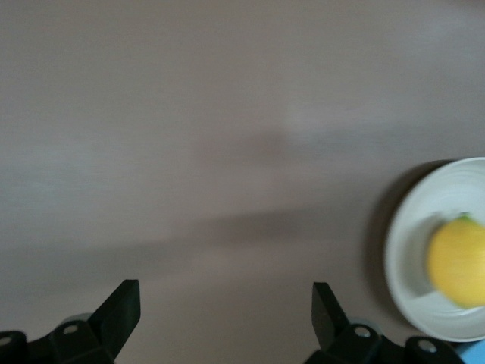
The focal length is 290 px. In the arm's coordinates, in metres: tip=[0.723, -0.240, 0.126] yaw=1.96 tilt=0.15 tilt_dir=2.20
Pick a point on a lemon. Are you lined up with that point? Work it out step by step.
Lemon: at (458, 262)
Going straight down, the gripper lands at: (216, 241)
Offset right in the picture ≈ 0.222 m
Offset up in the picture ≈ -0.019 m
Picture right, in the arm's axes = (cos(yaw), sin(yaw)) = (cos(1.96), sin(1.96)) = (-0.379, 0.925)
Picture up, in the arm's axes = (-sin(yaw), cos(yaw)) = (-0.925, -0.379)
Move = offset right · picture right + offset up · picture up = 0.222 · (-0.379, 0.925) + (-0.019) · (-0.925, -0.379) = (-0.067, 0.213) m
Target = tip + move = (0.723, -0.240) + (-0.067, 0.213) = (0.656, -0.027) m
Length of the move = √((-0.067)² + 0.213²) = 0.223 m
Lined up (within 0.02 m)? 0.223 ≥ 0.02, so no
